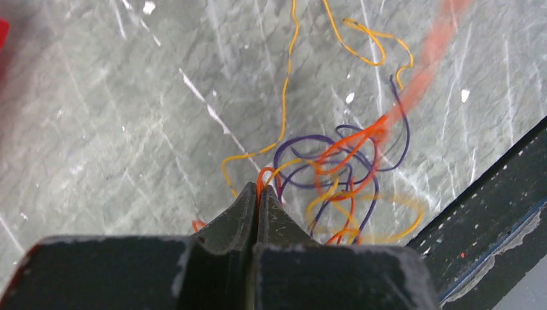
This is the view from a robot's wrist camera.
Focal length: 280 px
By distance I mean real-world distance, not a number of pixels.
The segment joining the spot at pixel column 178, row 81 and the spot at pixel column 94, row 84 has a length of 4.7cm.
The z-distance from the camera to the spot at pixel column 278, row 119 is 19.2cm.
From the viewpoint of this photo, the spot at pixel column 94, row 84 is 16.1cm away.
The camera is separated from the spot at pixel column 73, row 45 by 15.5cm.
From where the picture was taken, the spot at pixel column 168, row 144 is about 17.7cm away.
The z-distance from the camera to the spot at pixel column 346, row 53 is 19.7cm.
